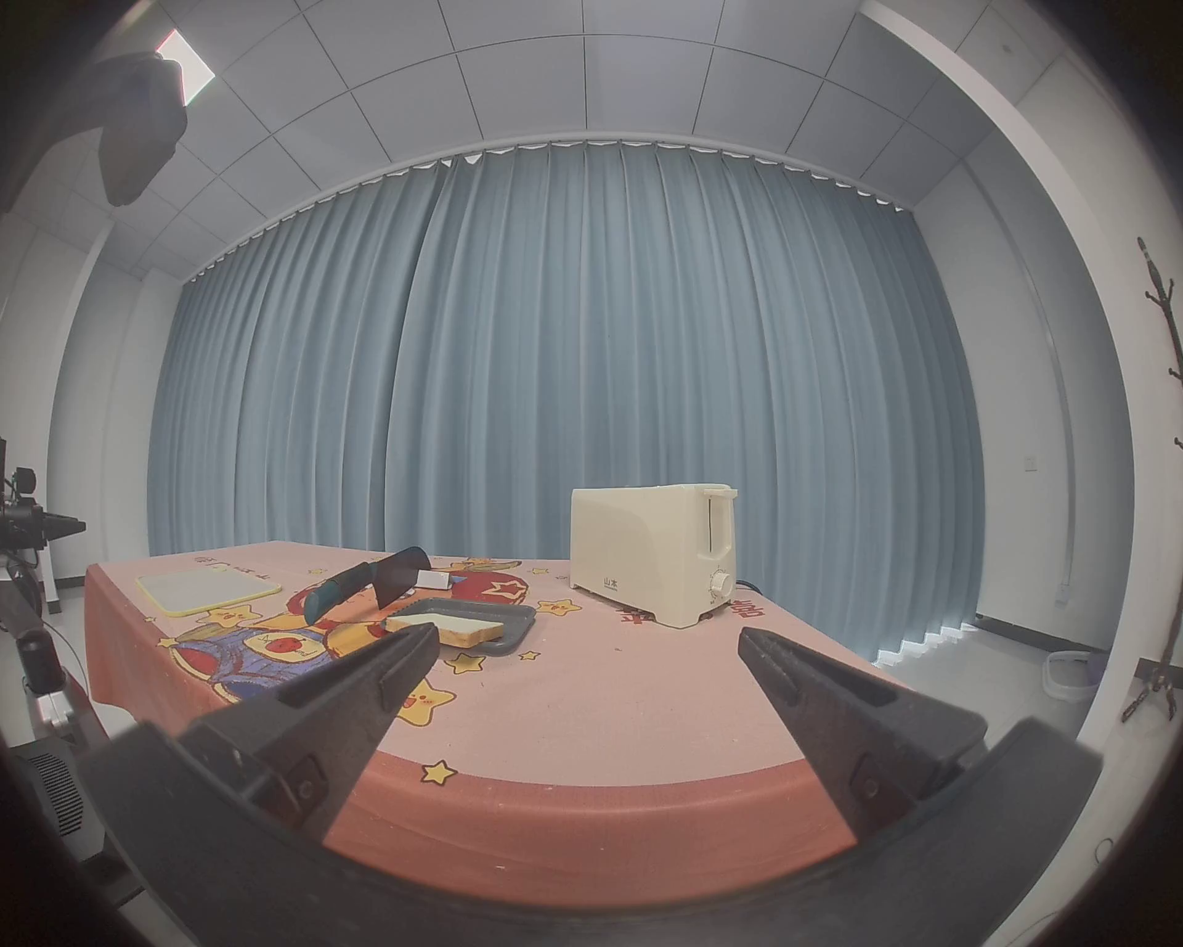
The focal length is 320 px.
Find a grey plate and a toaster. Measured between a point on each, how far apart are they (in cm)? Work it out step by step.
Grey plate: at (515, 616), depth ≈ 36.0 cm
Toaster: at (655, 550), depth ≈ 36.0 cm
Gap in the image plane ≈ 18.5 cm
Depth gap = 36.0 − 36.0 = 0.0 cm
Total distance = √(gap in the image plane² + depth gap²) = √(18.5² + 0.0²) = 18.5 cm
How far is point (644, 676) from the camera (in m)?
0.240
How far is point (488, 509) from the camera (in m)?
1.197
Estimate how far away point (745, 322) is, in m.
1.230
